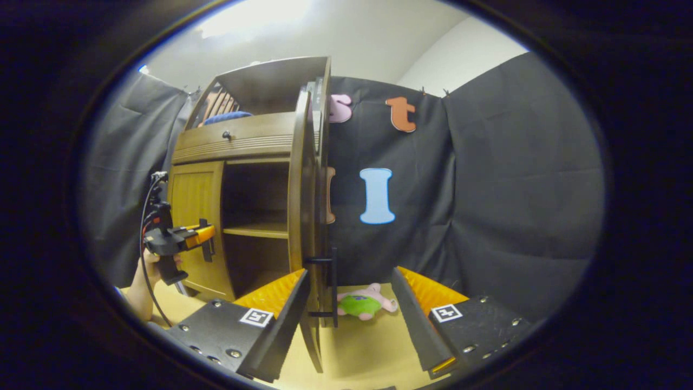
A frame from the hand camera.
What is the distance between the point at column 446, row 225 and the point at column 440, row 264, measured point to point?
Options: 412 millimetres | 275 millimetres | 618 millimetres
-> 275 millimetres
Of the two, the point at column 490, row 167 and the point at column 259, row 127, which one is farther back?
Options: the point at column 259, row 127 | the point at column 490, row 167
-> the point at column 490, row 167
Say the depth of the point at column 440, row 264.
Options: 876 millimetres | 94 millimetres | 198 millimetres | 416 millimetres
-> 876 millimetres
Are the camera and the point at column 446, row 225 separated by more than 600 millimetres?
Options: Yes | No
-> Yes
How far away from the viewer does the point at column 367, row 69 sit?
Options: 2420 millimetres | 1231 millimetres | 1726 millimetres | 3392 millimetres
-> 1726 millimetres
Could you work out the distance between the point at column 259, row 127 and the point at column 368, row 314?
Options: 373 millimetres | 751 millimetres
-> 751 millimetres
